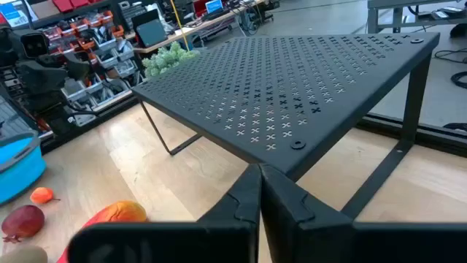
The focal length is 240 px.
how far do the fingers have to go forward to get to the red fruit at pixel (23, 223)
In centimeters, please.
~18.1 cm

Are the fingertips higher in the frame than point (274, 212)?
yes

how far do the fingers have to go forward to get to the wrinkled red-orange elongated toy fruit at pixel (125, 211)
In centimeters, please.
~13.5 cm

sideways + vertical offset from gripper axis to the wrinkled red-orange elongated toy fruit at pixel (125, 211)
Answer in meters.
left by 0.143 m, down by 0.132 m

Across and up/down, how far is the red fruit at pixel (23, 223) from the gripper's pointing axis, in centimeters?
left by 32.6 cm, down by 19.2 cm

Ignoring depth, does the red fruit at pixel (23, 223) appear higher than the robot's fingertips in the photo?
no

